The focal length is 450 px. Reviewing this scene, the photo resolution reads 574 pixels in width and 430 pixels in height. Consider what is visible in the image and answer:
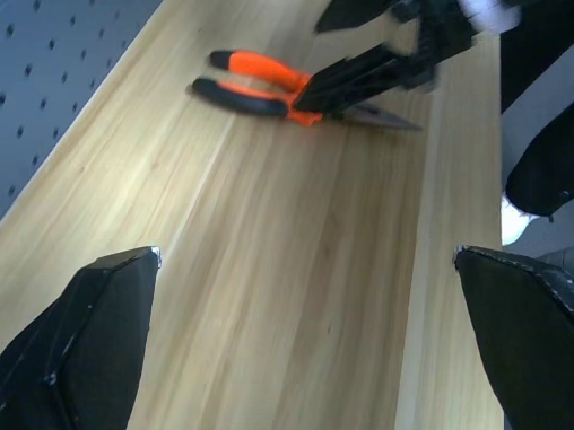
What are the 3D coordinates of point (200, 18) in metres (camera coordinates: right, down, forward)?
(-0.070, -0.159, 0.358)

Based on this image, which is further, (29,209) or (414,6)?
(29,209)

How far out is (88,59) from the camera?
281mm

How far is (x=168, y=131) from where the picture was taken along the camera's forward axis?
0.961ft

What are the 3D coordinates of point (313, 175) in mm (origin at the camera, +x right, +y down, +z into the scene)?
(17, -26, 292)

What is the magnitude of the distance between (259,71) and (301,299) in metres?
0.179

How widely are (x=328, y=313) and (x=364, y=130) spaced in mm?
141

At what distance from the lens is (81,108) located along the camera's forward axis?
0.288m

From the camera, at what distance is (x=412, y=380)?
22.9 cm

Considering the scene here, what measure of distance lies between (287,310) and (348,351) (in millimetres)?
38

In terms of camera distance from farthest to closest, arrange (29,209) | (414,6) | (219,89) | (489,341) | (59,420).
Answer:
(219,89)
(29,209)
(414,6)
(489,341)
(59,420)

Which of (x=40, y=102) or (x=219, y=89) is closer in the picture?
(x=40, y=102)

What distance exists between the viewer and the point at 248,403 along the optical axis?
0.700 ft

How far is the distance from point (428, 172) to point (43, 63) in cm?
24.6

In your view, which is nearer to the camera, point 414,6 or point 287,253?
point 414,6

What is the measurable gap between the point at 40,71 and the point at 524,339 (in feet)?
0.847

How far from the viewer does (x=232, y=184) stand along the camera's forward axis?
0.279 meters

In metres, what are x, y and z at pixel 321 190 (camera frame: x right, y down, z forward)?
(0.022, -0.016, 0.287)

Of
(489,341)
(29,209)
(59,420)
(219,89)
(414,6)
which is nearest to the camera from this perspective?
(59,420)

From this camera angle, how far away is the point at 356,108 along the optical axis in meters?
0.313

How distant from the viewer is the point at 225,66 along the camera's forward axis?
330 mm

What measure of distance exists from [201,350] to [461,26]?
0.202 meters

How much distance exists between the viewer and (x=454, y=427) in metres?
0.219
